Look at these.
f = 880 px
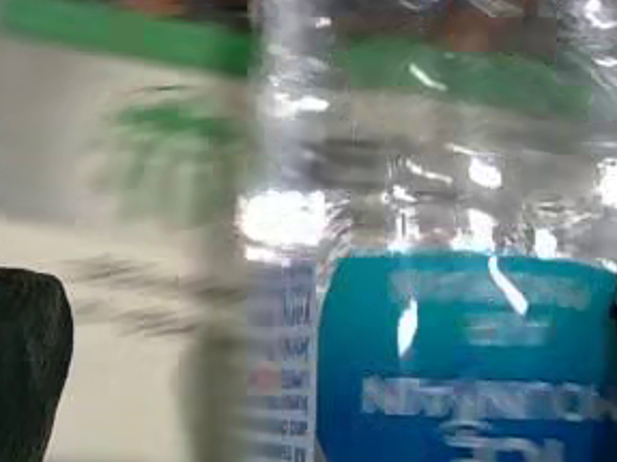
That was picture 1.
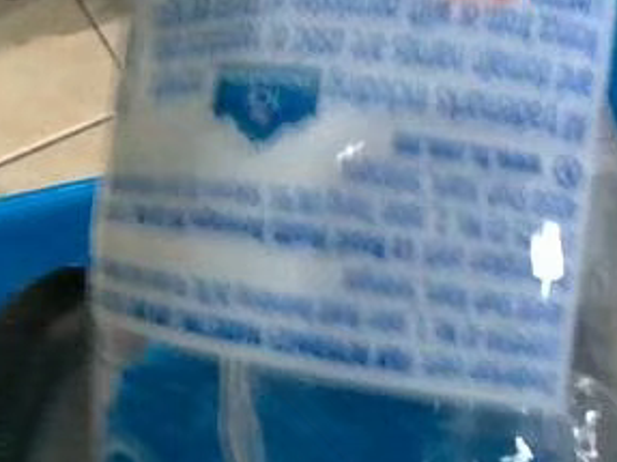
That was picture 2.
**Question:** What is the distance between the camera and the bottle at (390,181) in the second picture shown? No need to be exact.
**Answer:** 63 millimetres.

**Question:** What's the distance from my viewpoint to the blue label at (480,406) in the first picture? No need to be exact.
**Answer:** Estimated at 90 millimetres.

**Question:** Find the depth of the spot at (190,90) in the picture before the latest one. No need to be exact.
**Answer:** 117 millimetres.

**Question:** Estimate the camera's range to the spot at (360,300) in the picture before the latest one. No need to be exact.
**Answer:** About 96 millimetres.

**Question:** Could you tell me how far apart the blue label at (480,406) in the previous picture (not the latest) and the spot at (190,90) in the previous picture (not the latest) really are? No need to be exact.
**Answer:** roughly 57 millimetres

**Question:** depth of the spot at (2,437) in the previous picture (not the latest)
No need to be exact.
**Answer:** I'd say 78 millimetres.

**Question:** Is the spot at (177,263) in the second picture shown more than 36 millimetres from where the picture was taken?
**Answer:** yep

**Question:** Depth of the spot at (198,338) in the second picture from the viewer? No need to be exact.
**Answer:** 67 millimetres.

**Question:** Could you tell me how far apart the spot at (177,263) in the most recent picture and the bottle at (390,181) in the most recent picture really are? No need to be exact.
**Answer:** It's about 18 millimetres.

